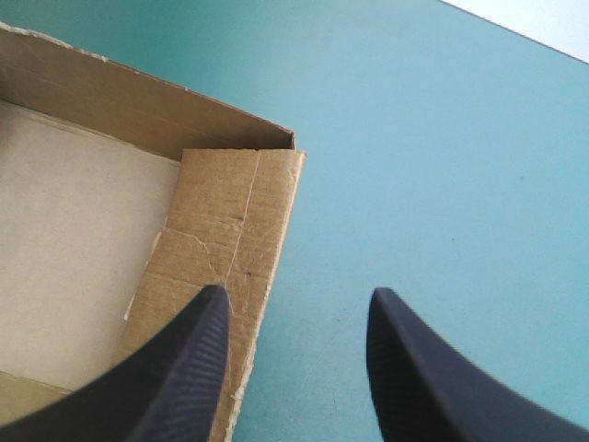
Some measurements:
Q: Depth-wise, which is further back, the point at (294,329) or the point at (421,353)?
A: the point at (294,329)
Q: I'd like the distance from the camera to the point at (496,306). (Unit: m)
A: about 0.366 metres
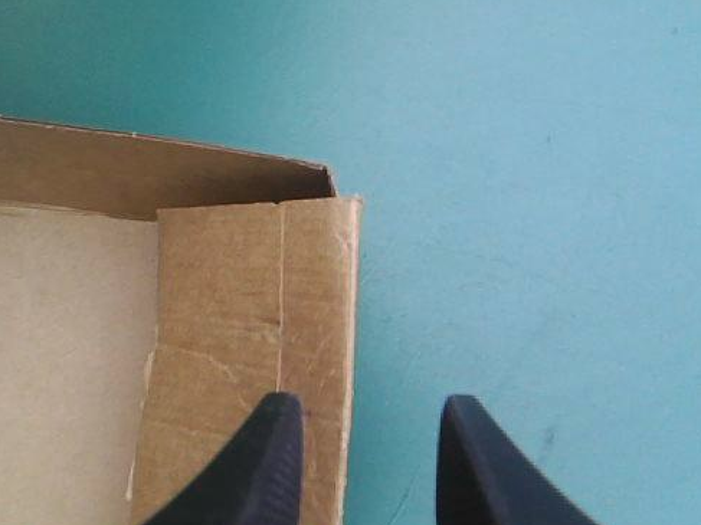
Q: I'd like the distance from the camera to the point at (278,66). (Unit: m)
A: about 0.336 metres
